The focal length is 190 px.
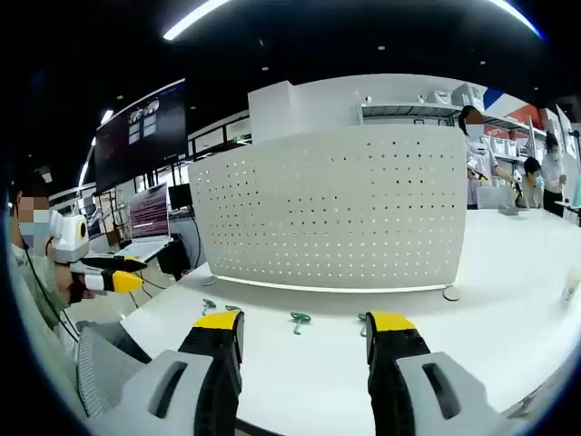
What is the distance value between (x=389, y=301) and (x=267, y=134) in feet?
9.530

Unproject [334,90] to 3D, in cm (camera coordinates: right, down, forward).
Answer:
(50.4, -203.9, 240.6)

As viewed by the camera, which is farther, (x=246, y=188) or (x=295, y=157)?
(x=246, y=188)

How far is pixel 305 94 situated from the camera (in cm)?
254.2

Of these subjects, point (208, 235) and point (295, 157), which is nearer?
point (295, 157)

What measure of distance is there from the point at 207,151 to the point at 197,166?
167.43 inches

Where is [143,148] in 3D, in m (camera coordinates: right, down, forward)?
(-0.631, -0.299, 0.530)

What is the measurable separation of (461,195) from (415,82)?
305.3 centimetres

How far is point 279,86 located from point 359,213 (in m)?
3.023

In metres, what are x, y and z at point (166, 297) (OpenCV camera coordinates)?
(-0.423, 0.232, 0.460)

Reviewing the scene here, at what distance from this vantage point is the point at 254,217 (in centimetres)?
45.9

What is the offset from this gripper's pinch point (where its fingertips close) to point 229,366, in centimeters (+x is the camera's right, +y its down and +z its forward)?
(-4.1, 0.4, -6.9)

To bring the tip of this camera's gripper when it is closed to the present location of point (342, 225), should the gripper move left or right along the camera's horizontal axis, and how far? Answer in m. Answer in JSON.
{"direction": "right", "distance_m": 0.075}

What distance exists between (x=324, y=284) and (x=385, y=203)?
242mm

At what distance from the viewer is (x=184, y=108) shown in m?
0.530

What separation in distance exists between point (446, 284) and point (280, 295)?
0.425 metres

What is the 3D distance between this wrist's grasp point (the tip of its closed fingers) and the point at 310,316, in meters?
0.284

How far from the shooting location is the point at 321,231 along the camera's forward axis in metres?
0.417

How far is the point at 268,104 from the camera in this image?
2585 mm

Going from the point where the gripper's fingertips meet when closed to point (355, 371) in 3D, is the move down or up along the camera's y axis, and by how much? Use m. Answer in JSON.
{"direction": "down", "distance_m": 0.174}

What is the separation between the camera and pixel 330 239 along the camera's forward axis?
0.415 m

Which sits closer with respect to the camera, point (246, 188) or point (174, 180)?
point (246, 188)

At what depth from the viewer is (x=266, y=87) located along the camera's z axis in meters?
2.515

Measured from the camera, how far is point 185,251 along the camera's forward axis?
2409 mm

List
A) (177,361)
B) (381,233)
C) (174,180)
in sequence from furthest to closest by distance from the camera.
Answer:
(174,180)
(381,233)
(177,361)

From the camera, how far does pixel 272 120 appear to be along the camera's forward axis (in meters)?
2.642

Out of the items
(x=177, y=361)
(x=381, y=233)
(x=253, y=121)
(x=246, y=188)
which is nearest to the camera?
(x=177, y=361)
